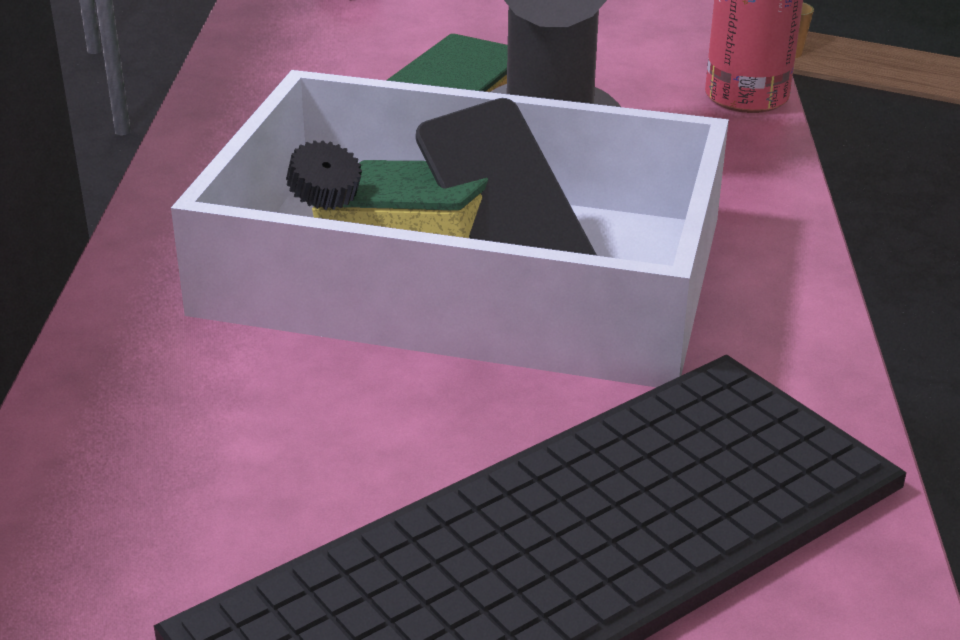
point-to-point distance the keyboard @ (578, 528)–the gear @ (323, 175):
30 centimetres
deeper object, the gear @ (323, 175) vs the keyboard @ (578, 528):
the gear
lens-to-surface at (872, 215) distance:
235 centimetres
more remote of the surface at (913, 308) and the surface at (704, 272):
the surface at (913, 308)
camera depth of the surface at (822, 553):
71 centimetres
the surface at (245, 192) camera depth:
92 centimetres
